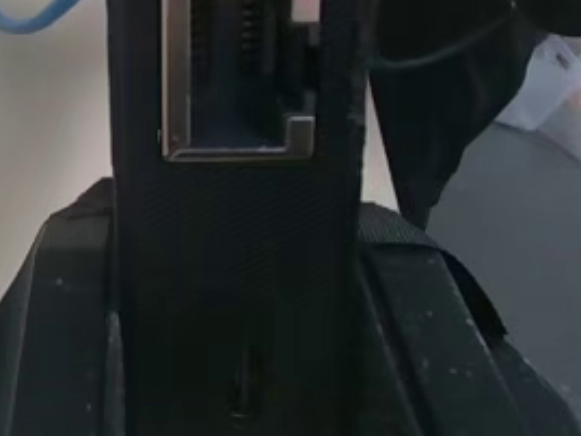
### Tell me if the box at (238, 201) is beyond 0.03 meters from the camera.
Yes.

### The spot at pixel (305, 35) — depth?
0.073 meters.

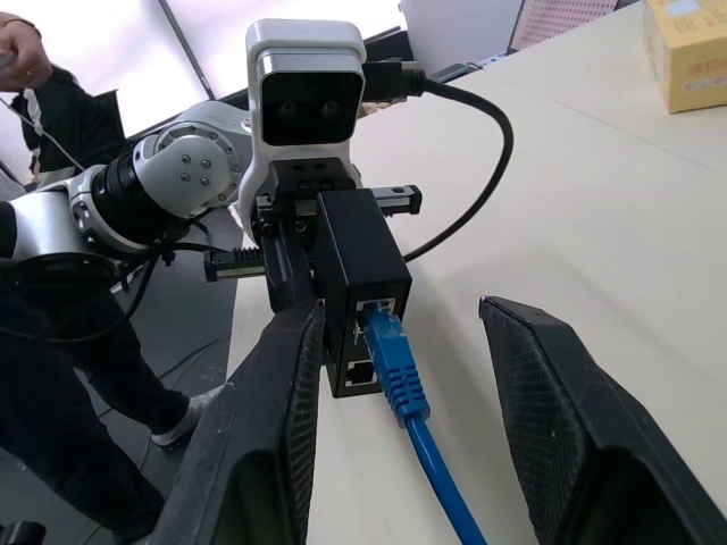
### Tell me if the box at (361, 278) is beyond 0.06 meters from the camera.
Yes.

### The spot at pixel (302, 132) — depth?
0.186 meters.

